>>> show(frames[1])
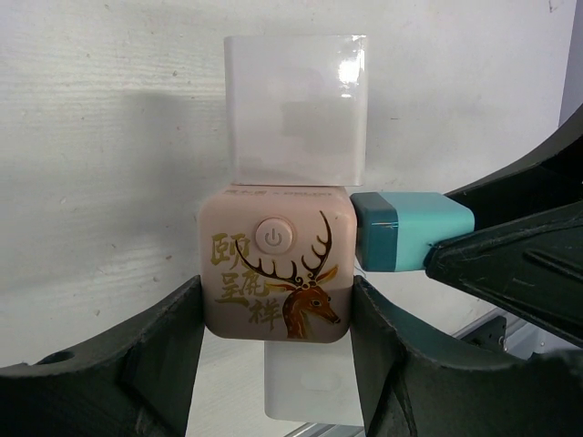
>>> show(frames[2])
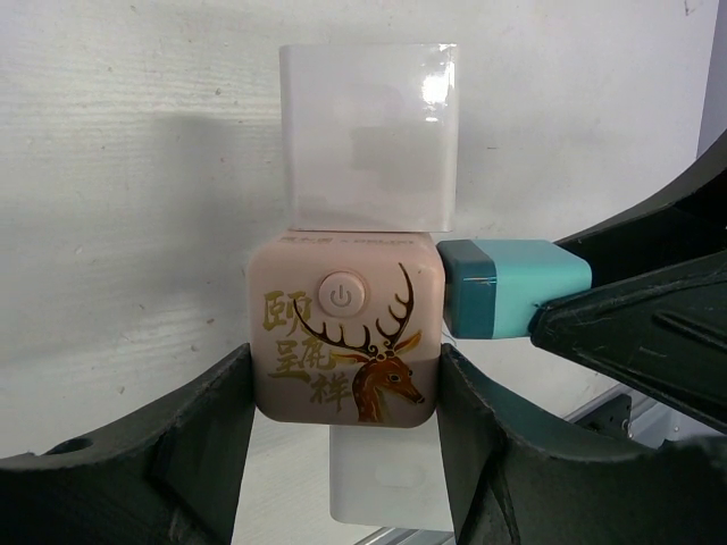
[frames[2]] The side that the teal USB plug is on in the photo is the right.
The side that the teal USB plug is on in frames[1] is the right.
